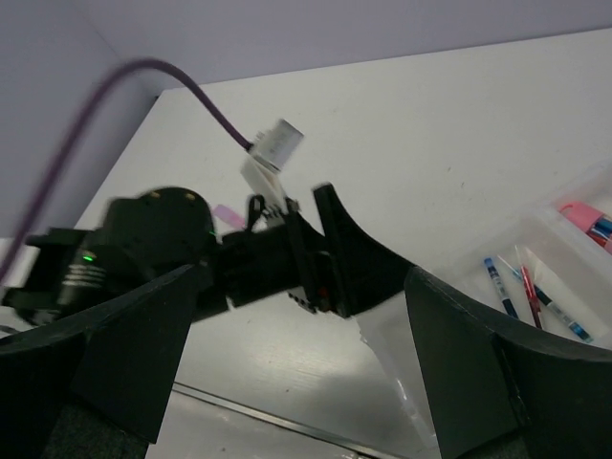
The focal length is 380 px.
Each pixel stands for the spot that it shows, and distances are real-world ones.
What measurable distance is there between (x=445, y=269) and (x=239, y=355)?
0.312 m

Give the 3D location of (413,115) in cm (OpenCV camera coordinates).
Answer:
(17.7, -20.0, 67.0)

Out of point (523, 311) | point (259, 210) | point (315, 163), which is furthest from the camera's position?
point (315, 163)

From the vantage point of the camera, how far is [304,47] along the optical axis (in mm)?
826

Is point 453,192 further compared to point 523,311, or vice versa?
point 453,192

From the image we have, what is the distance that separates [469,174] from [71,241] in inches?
20.14

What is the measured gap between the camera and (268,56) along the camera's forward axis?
0.874 meters

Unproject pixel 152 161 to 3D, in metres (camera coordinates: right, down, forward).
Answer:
(-0.387, -0.157, 0.892)

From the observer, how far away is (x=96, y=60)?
94.7cm

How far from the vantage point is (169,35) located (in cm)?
89.9

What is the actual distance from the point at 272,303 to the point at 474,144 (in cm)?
40.1

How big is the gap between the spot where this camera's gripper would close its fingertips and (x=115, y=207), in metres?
0.139

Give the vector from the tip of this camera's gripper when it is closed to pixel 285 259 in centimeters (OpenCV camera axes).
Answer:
(-1.7, 0.7, 14.5)

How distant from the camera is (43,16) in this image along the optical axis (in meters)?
0.836

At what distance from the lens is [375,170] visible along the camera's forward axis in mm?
632

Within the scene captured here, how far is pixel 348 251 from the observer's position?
28.2 centimetres

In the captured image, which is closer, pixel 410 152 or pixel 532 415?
pixel 532 415

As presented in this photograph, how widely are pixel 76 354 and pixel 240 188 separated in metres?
0.665

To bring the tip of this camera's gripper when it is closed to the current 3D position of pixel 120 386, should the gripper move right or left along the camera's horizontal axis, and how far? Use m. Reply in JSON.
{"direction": "left", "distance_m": 0.042}

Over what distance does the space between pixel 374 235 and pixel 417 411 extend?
244mm

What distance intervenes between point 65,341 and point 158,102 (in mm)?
1101

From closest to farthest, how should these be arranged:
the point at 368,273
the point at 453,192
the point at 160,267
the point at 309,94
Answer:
the point at 160,267
the point at 368,273
the point at 453,192
the point at 309,94

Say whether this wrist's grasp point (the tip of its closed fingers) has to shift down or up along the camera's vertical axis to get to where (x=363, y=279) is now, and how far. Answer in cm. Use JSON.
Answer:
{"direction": "down", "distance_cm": 2.1}

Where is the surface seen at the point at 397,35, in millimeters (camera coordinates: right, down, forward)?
(165, -381, 744)

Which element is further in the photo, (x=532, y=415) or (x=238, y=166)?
(x=238, y=166)

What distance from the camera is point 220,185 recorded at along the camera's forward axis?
0.750 meters

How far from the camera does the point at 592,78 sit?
57.6 cm
